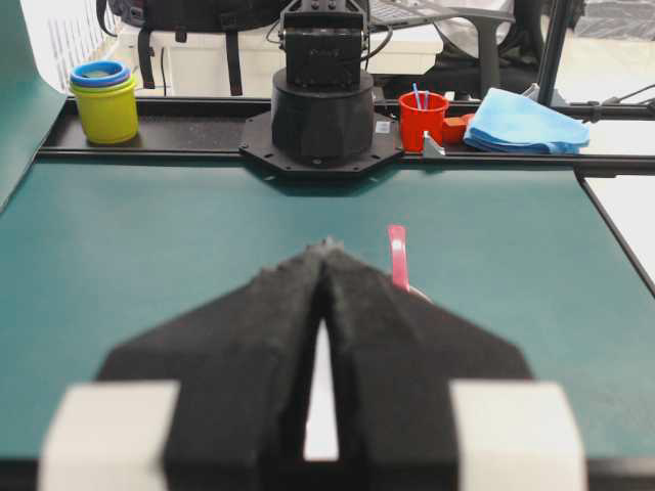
the spot at pixel (x=595, y=442) depth from viewpoint: 293 millimeters
more distant: the spot at pixel (x=322, y=142) or the spot at pixel (x=62, y=390): the spot at pixel (x=322, y=142)
distance from camera to the spot at pixel (x=580, y=170): 543 millimeters
direct distance the spot at pixel (x=62, y=390)–the spot at pixel (x=595, y=442): 250 millimeters
sensor-to-spot at pixel (x=315, y=184) distance: 496 millimeters
